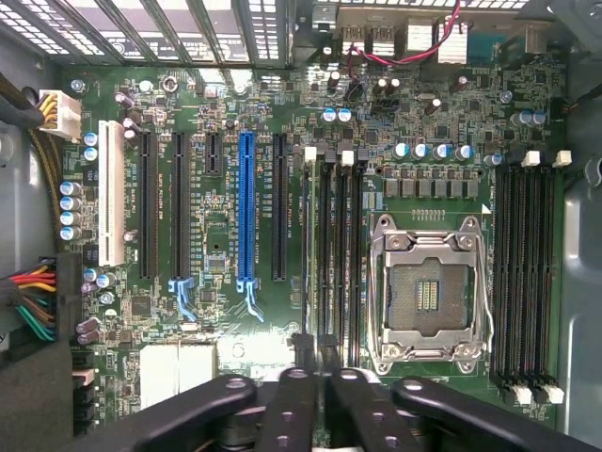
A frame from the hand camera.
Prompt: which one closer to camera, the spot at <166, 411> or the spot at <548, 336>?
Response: the spot at <166, 411>

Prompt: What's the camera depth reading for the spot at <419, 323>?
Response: 23.7 cm

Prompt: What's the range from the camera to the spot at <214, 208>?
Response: 23.3 cm

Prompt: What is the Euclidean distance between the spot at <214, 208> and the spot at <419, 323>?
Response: 15.0 cm

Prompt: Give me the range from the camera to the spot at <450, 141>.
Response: 23.8 cm

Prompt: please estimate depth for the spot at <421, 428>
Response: 9.6 cm

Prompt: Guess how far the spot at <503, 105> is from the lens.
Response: 23.8 cm

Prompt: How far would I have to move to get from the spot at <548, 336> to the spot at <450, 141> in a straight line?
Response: 14.3 cm

